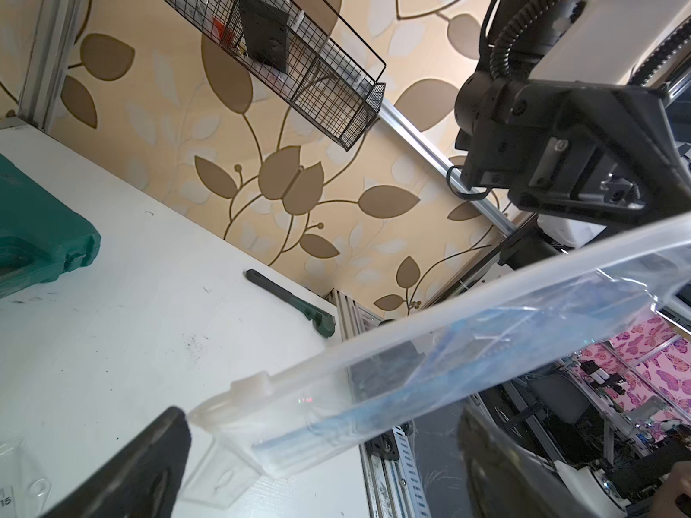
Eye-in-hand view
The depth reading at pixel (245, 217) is 70 cm.
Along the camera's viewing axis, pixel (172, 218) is 56 cm out.
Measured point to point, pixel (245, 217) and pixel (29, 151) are 39 cm apart.
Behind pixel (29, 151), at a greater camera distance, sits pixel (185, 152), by 18 cm.
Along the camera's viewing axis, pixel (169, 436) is 8 cm out.
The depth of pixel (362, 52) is 56 cm.
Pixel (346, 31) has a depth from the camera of 54 cm.
